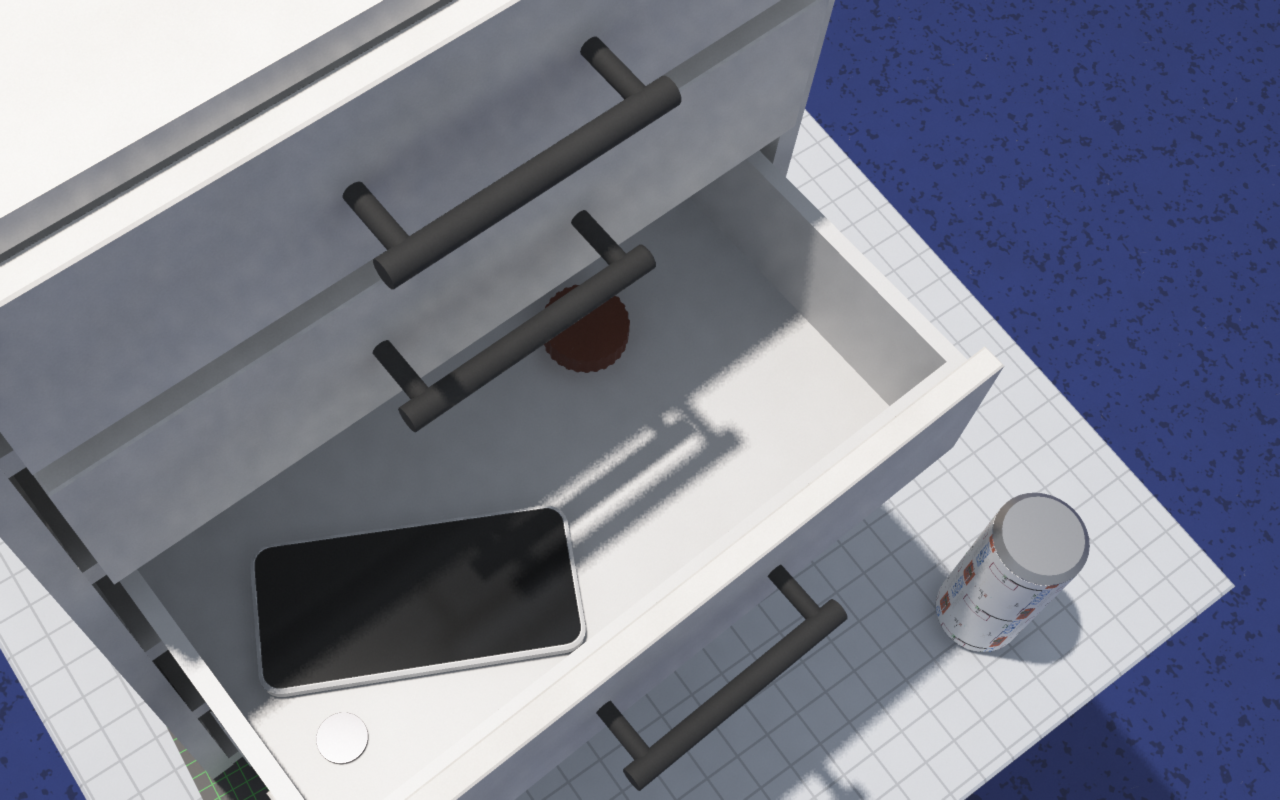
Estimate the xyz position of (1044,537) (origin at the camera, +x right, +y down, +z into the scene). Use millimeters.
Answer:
(217, 74, 817)

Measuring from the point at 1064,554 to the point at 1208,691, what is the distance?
2.867ft

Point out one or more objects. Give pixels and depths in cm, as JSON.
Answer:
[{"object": "cap", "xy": [591, 337], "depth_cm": 73.0}, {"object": "coin", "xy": [342, 738], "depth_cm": 65.0}]

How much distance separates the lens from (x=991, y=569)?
2.723 feet

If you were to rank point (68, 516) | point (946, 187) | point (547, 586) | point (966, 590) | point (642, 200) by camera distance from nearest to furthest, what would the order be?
point (68, 516) → point (642, 200) → point (547, 586) → point (966, 590) → point (946, 187)

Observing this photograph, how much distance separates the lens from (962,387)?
64.8 cm

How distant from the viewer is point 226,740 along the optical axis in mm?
859

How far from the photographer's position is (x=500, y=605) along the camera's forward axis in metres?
0.674

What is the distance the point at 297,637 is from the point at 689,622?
0.580 ft

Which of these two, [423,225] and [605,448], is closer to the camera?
[423,225]

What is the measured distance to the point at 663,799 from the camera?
87.5cm

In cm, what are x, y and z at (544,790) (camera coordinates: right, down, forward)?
(-5.5, 22.4, 87.3)

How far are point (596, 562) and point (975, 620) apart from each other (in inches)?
11.44

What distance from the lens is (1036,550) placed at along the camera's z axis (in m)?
0.813

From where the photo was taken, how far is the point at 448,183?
51.0 cm

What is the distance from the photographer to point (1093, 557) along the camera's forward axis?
959 mm

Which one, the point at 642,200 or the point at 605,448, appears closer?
the point at 642,200

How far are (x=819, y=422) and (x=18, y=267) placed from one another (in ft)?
1.364
